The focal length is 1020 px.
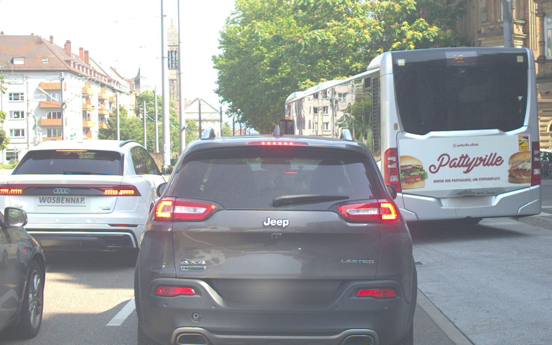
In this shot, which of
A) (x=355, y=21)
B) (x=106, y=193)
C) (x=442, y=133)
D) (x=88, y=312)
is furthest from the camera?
(x=355, y=21)

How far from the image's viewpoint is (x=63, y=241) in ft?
41.1

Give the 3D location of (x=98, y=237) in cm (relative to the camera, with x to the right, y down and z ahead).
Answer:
(-212, 77, 1224)

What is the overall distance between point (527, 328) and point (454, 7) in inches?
2443

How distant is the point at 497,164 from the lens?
614 inches

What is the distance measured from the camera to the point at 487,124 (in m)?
15.6

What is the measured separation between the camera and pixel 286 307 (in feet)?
20.1

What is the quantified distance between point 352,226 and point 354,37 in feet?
185

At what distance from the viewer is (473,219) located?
15605 mm

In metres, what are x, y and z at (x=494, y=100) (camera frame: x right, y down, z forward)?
(3.34, -1.09, 15.64)

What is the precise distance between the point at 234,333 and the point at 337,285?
68 centimetres

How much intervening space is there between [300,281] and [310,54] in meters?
57.7

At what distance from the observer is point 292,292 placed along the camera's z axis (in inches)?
243

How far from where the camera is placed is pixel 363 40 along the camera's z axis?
61.7 metres

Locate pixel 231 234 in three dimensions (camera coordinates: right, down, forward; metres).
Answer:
(-0.26, 0.37, 6.09)

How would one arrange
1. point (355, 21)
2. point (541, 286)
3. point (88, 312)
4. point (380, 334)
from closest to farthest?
point (380, 334) < point (88, 312) < point (541, 286) < point (355, 21)

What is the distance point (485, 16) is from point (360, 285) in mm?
61773

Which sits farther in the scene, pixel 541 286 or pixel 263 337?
pixel 541 286

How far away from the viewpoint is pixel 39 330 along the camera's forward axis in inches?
319

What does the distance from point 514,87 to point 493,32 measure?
153 ft

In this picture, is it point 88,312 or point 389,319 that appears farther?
point 88,312

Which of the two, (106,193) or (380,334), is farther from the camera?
(106,193)

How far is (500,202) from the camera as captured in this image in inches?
617
